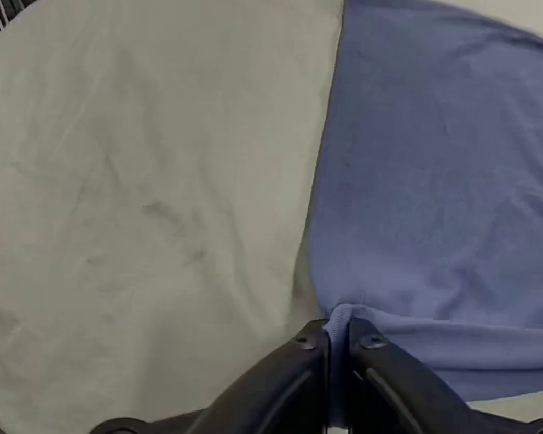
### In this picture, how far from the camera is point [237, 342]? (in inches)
I'd say 6.4 in.

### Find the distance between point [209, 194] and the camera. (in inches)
It's 7.5 in away.

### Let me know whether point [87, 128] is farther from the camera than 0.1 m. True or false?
True

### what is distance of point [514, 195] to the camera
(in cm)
16.7 cm from the camera.

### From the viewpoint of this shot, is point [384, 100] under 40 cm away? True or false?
True

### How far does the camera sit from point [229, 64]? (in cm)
Somewhere near 23.9 cm.

